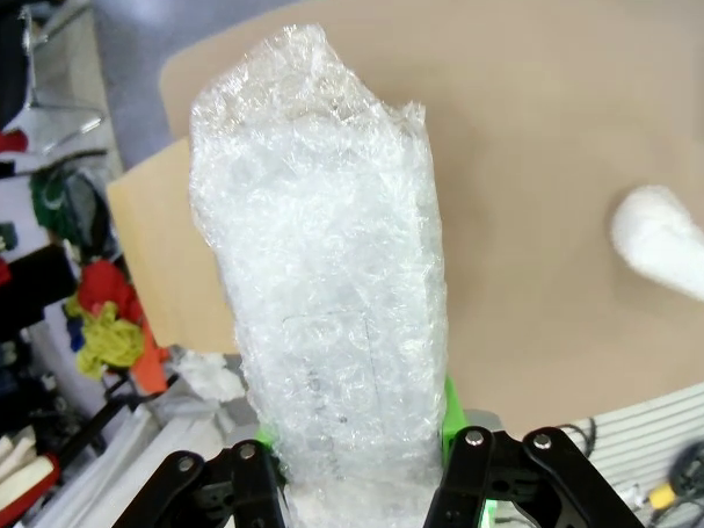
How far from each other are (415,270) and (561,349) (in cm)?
46.7

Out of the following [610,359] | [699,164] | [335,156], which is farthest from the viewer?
[610,359]

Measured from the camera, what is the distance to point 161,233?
45.3 cm

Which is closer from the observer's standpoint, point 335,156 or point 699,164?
point 335,156

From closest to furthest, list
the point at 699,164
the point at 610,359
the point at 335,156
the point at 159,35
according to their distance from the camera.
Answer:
1. the point at 335,156
2. the point at 699,164
3. the point at 610,359
4. the point at 159,35

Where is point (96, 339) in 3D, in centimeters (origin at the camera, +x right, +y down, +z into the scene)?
(-99.1, 28.7, 141.1)

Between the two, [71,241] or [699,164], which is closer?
[699,164]

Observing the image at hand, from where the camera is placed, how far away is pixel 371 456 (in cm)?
10.8

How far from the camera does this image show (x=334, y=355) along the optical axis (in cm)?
10.0

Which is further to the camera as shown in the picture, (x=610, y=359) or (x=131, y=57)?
(x=131, y=57)

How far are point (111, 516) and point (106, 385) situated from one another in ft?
2.215

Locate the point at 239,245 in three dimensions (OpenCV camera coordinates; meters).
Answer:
(-0.025, -0.004, 0.092)

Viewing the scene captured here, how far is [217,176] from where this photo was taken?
87 mm

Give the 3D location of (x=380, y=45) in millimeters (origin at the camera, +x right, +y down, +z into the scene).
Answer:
(31, -238, 418)

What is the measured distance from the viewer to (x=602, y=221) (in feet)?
1.391

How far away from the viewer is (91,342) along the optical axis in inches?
55.73

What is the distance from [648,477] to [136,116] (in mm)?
1932

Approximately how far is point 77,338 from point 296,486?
174.4cm

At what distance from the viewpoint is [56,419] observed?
183.6 cm

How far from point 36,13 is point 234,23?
1052 millimetres

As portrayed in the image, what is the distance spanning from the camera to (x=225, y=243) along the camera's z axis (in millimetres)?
92

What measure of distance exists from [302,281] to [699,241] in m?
0.449

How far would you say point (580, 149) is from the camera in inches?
16.06
